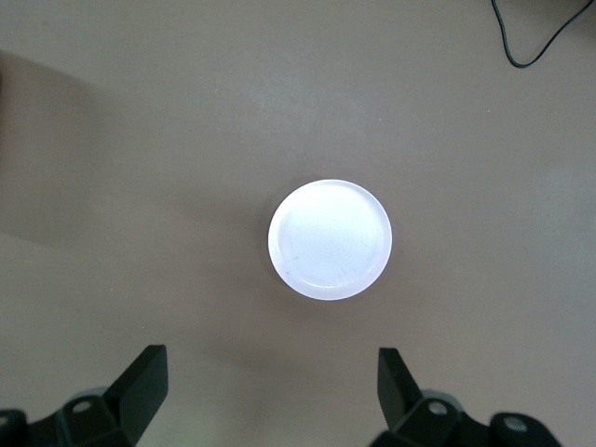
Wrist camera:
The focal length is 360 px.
Q1. Along the gripper's pointing direction, how far is the fingertip plane from the white plate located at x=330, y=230 in cm?
A1. Roughly 39.2 cm.

Q2. Does aligning the hand with the white plate involve moving right? Write 1 for yes and 0 for no.
A2. 1

Q3. Please tell me how far I should go up or down in the gripper frame to center on the white plate. Answer in cm.
A3. Up by 0.6 cm.

